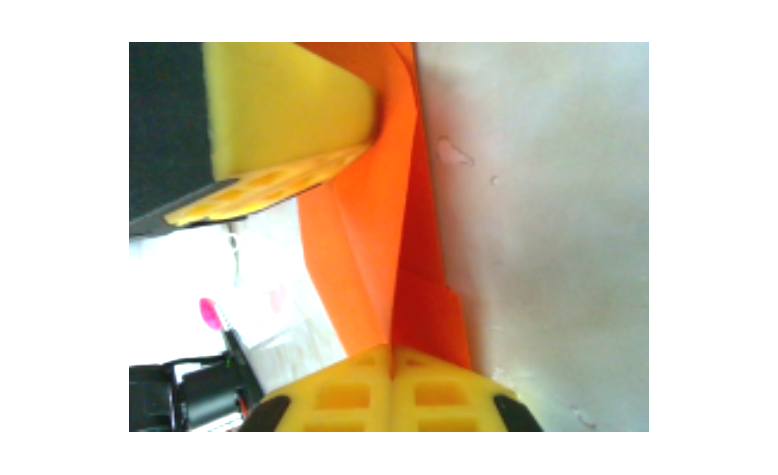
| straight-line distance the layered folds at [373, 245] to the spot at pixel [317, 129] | 34 mm |
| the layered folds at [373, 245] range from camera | 91 mm |
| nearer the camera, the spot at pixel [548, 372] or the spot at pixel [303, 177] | The spot at pixel [548, 372] |
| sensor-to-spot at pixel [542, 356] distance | 62 mm |
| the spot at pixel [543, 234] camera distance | 59 mm |
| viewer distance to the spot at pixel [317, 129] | 73 mm |
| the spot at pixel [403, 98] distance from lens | 79 mm |
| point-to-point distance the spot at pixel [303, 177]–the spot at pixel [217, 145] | 28 mm |
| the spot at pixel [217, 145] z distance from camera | 64 mm |
